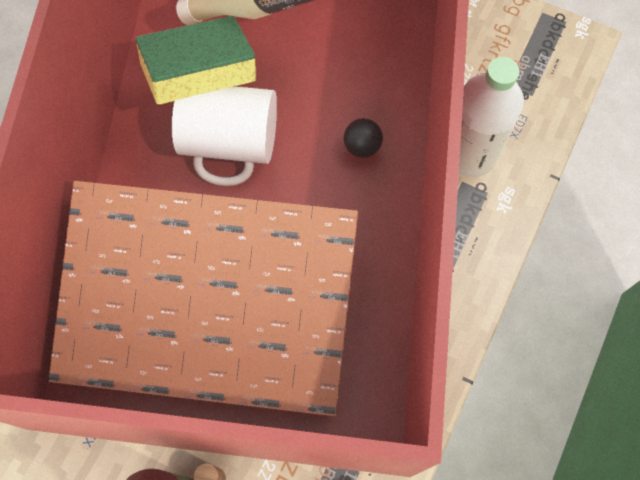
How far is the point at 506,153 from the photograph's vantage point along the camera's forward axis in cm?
88.1

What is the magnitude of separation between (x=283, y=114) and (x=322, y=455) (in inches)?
17.16

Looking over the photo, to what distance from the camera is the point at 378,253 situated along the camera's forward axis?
836 millimetres

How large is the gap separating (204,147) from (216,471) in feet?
1.103

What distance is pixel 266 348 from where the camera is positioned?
0.728 m

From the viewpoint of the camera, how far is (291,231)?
733 millimetres

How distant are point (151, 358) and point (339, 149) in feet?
1.080

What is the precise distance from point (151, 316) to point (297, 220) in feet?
0.567

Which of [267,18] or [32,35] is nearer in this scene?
[32,35]

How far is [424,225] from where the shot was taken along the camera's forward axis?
2.585 ft

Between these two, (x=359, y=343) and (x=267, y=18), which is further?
(x=267, y=18)

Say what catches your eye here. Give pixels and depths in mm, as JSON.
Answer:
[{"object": "sponge", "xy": [196, 59], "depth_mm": 775}, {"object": "mug", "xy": [226, 129], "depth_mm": 790}]

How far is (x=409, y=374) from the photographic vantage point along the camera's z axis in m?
0.774

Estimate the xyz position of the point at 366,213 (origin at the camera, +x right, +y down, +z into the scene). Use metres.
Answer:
(0.053, -0.030, 0.853)

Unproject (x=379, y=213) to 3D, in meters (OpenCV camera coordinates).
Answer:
(0.068, -0.030, 0.853)

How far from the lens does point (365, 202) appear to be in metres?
0.858

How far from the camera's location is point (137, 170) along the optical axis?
87.5cm

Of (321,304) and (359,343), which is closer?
(321,304)
